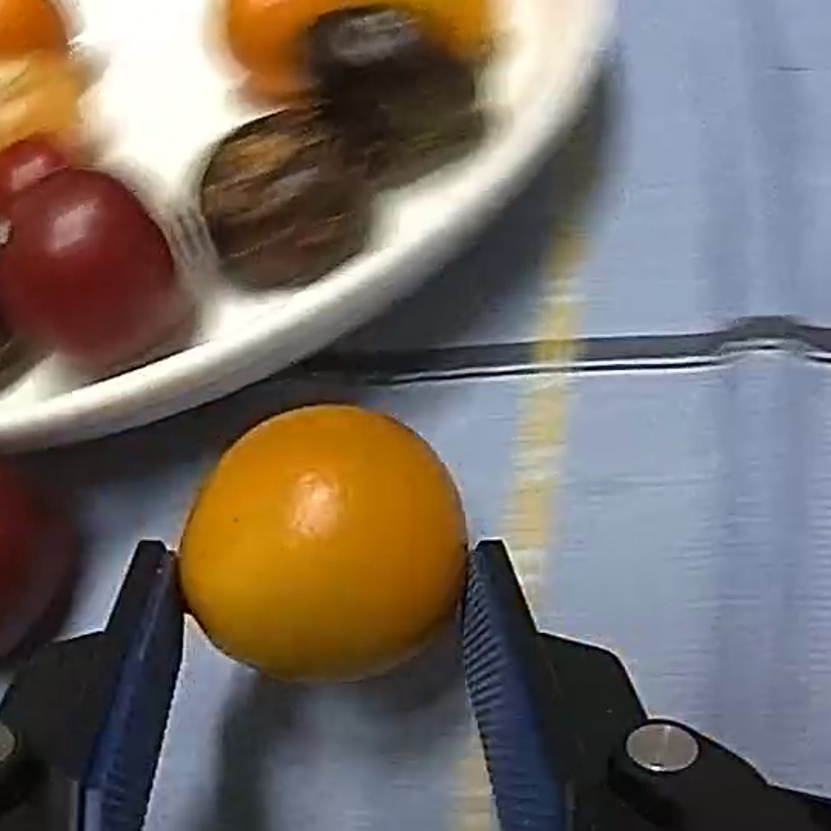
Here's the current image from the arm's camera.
gripper opening for the small orange at <321, 541> - 37 mm.
estimated depth of the small orange at <321, 541> - 111 mm.
